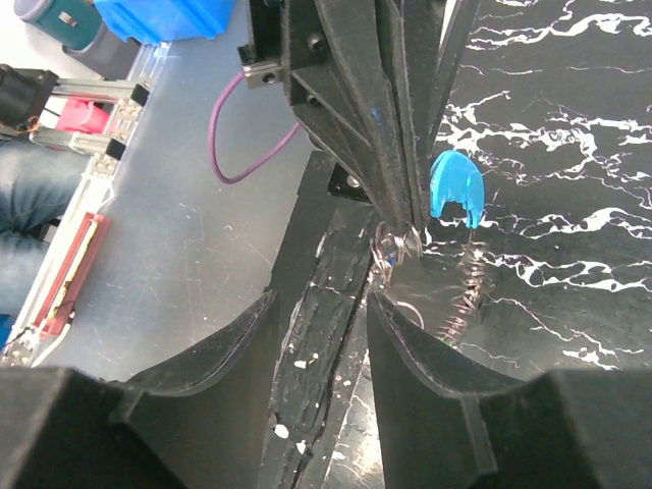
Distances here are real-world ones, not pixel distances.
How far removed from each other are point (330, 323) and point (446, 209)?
18.1 cm

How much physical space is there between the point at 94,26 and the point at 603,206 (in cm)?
214.2

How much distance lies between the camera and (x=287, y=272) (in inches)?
19.47

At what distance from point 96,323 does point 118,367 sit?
0.090 m

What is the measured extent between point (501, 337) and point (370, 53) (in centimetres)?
32.8

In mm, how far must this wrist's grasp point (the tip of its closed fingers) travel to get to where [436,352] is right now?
66

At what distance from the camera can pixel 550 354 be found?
0.359 meters

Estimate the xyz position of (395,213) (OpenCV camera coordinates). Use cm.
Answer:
(2.7, -1.4, 15.7)

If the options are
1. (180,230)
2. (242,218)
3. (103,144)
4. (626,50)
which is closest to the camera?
(626,50)

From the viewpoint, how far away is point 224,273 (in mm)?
535

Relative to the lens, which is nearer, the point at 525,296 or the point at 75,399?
the point at 75,399

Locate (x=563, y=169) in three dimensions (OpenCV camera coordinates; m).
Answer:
(0.238, -0.079, 0.397)

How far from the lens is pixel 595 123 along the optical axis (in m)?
0.397

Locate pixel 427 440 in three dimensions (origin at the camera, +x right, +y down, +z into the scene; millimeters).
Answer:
(15, 29, 61)

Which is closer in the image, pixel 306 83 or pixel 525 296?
pixel 306 83

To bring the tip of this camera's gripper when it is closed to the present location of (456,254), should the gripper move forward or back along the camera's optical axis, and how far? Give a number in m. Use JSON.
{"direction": "forward", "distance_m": 0.269}

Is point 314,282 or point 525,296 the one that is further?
point 314,282

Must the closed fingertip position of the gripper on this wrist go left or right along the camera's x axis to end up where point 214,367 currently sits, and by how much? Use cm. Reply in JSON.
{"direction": "left", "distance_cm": 2.1}

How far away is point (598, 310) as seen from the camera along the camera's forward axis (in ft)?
1.160

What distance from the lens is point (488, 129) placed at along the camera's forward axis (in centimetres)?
44.0

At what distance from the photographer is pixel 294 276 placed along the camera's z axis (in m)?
0.489

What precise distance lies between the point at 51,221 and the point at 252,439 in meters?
1.006

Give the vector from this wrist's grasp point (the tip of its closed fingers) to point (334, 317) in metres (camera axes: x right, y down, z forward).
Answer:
(0.011, 0.059, 0.309)

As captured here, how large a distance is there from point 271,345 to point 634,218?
15.11 inches

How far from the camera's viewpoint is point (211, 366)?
79 millimetres

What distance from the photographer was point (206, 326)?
524mm

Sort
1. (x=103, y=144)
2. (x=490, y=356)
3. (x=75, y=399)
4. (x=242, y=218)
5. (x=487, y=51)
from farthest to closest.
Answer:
(x=103, y=144)
(x=242, y=218)
(x=487, y=51)
(x=490, y=356)
(x=75, y=399)
